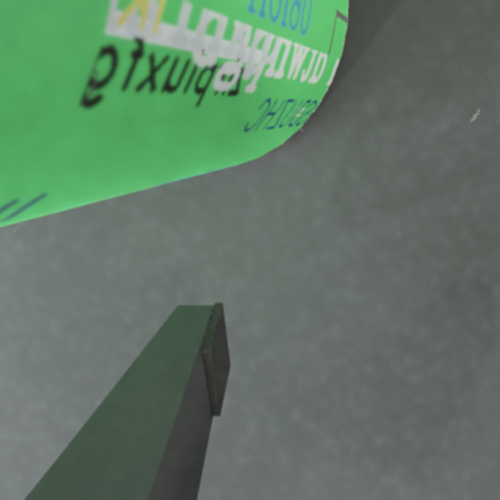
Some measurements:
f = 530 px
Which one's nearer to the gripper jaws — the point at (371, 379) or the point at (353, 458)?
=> the point at (371, 379)
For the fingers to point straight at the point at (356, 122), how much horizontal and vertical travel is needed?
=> 0.1 inches to the left and 1.3 inches up
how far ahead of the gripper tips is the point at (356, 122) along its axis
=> roughly 1.5 inches
